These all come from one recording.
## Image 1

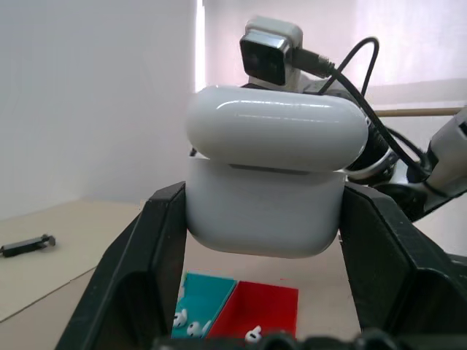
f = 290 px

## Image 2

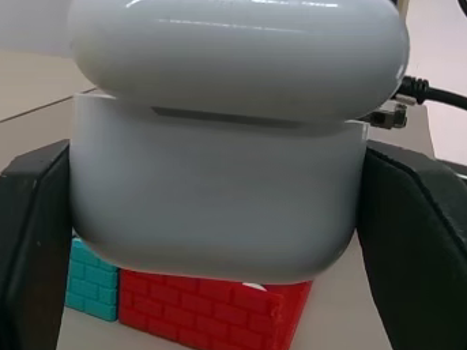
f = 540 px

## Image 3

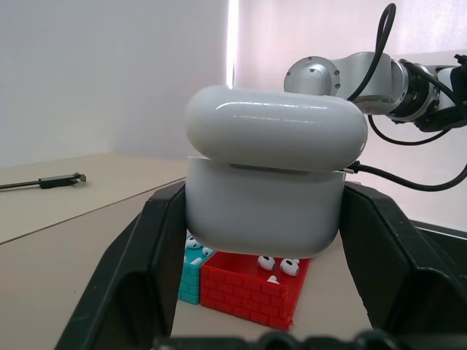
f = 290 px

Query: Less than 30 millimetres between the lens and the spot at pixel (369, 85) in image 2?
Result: no
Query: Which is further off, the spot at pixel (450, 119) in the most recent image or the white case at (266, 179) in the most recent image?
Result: Farther: the spot at pixel (450, 119) in the most recent image
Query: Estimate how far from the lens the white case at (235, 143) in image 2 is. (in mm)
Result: Estimated at 88 millimetres.
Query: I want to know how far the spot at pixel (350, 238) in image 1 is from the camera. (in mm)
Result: The camera is 85 millimetres from the spot at pixel (350, 238) in image 1.
